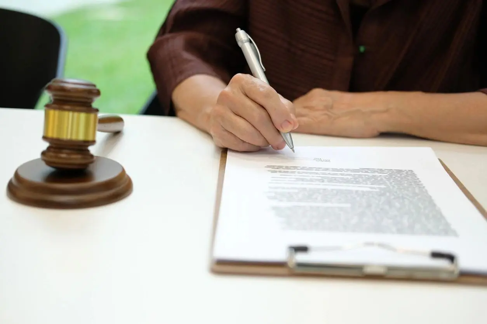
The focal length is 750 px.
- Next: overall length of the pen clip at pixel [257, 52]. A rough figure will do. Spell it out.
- four centimetres
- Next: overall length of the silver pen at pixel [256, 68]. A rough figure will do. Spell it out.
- thirteen centimetres
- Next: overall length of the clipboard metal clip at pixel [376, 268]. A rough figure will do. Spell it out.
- twelve centimetres
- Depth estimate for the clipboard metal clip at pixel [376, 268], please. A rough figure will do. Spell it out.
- fifty-three centimetres
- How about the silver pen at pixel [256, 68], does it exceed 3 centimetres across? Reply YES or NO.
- NO
